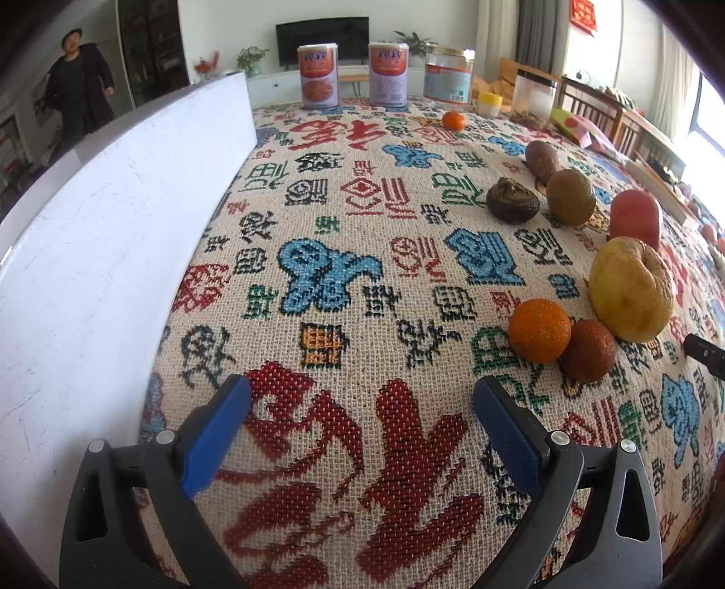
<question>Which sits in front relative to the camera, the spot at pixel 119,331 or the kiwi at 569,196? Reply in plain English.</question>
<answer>the spot at pixel 119,331</answer>
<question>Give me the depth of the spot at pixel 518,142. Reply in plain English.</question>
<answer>Roughly 31.2 cm from the viewpoint.</answer>
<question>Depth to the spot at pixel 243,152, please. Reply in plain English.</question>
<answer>Estimated at 24.4 cm.</answer>
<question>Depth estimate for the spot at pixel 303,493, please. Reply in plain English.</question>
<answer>About 8.6 cm.</answer>
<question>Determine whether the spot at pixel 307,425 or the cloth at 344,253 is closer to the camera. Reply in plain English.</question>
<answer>Should be the spot at pixel 307,425.</answer>
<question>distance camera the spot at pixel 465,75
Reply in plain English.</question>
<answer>Estimated at 33.1 cm.</answer>
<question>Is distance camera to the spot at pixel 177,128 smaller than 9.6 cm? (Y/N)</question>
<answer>N</answer>
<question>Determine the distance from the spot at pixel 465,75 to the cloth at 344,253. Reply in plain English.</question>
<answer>They're about 43.0 cm apart.</answer>
